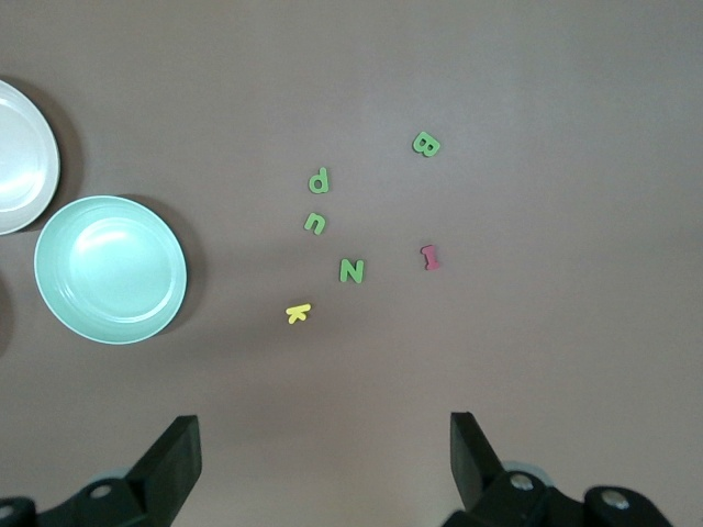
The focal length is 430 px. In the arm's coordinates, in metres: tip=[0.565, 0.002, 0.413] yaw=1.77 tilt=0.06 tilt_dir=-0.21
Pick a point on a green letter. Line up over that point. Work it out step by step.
Green letter: at (347, 269)
Where the gripper would land: (349, 258)
Gap right in the image ≈ -0.003 m
Gap up in the image ≈ -0.015 m
Image right, in the arm's axes = (cos(yaw), sin(yaw)) = (cos(1.77), sin(1.77)) = (-0.198, 0.980)
Image up, in the arm's axes = (-sin(yaw), cos(yaw)) = (-0.980, -0.198)
Move = gap right × image right + gap up × image up = -0.003 × (-0.198, 0.980) + (-0.015) × (-0.980, -0.198) = (0.015, 0.000) m
Goal = tip + move = (0.565, 0.002) + (0.015, 0.000) = (0.580, 0.002) m
Distance to move = √(0.015² + 0.000²) = 0.015 m
Lined up before moving (within 0.02 m)? 0.015 < 0.02, so yes
